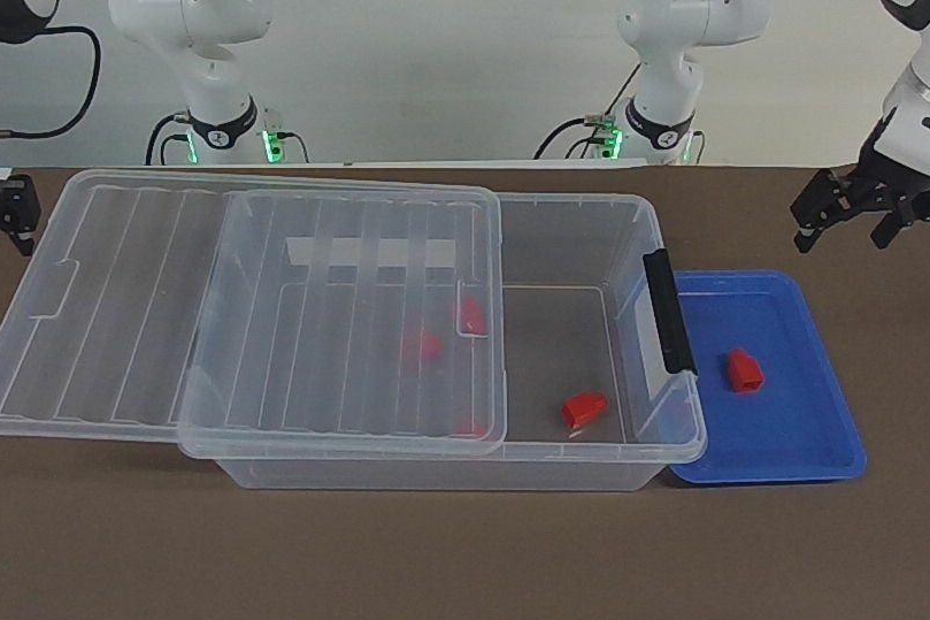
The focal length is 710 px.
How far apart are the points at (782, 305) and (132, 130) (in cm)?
167.7
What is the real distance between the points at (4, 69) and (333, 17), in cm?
84.4
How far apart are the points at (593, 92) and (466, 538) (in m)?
1.391
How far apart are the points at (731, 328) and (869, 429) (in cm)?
22.2
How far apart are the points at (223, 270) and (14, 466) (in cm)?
37.9
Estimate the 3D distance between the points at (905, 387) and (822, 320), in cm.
14.1
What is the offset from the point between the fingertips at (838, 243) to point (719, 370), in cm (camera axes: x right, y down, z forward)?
-3.8, 16.2, 23.8
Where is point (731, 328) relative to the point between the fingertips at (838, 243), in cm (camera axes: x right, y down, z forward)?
-0.1, 10.3, 28.5
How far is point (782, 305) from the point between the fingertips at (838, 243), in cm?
31.8
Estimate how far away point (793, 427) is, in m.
0.964
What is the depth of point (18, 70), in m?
1.761
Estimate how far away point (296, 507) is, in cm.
88.9
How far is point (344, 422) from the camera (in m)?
0.765
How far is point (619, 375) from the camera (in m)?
1.007
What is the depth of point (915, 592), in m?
0.845
